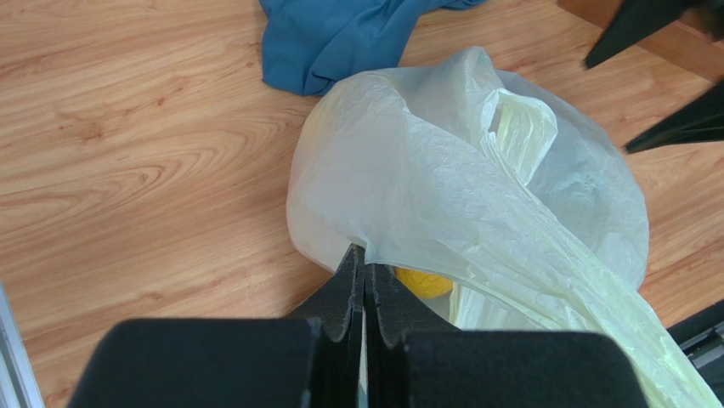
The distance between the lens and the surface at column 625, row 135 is 18.1in.
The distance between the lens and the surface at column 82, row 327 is 13.1in.
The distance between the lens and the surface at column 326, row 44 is 14.7in.
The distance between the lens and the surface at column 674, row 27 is 17.6in.
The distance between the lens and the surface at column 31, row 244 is 13.0in.
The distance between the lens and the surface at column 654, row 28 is 12.2in.
